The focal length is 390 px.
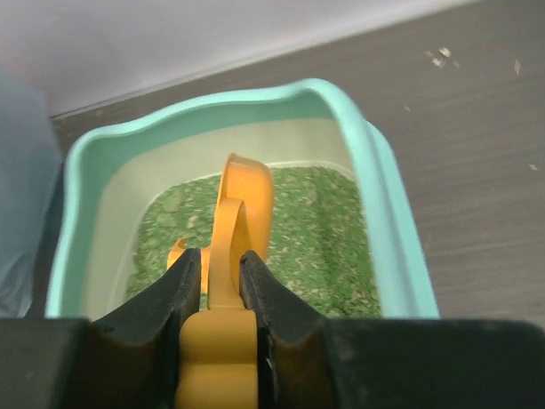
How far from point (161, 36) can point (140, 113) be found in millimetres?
120

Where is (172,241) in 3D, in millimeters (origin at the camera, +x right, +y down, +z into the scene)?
(-122, 45, 458)

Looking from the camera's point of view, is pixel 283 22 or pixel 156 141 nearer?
pixel 156 141

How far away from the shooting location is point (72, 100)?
2.035 ft

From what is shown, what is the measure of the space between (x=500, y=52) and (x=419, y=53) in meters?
0.09

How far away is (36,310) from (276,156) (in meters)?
0.33

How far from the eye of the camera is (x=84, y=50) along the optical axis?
21.26 inches

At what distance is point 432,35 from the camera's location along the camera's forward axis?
0.53 m

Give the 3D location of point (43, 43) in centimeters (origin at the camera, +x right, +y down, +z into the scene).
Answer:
(-32.9, -23.2, 51.7)

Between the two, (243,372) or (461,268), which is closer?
(243,372)

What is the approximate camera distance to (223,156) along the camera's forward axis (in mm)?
459

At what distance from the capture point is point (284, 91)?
33.6 cm

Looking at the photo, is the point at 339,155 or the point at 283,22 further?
the point at 283,22

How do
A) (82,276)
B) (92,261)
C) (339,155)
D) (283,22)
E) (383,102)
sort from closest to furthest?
(82,276) → (92,261) → (339,155) → (383,102) → (283,22)

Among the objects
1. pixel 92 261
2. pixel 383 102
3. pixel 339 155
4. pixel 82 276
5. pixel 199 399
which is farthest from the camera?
pixel 383 102

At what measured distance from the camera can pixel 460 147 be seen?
17.77 inches

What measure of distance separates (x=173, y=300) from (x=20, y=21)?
1.871 feet

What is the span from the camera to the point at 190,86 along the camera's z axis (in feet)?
1.94

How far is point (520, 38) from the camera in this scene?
498 millimetres

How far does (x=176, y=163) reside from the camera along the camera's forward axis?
458 millimetres

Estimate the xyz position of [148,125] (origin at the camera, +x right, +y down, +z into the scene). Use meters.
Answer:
(-0.120, -0.076, 0.361)

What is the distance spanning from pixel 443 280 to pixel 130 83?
1.733 feet

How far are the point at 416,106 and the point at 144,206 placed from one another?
14.00 inches
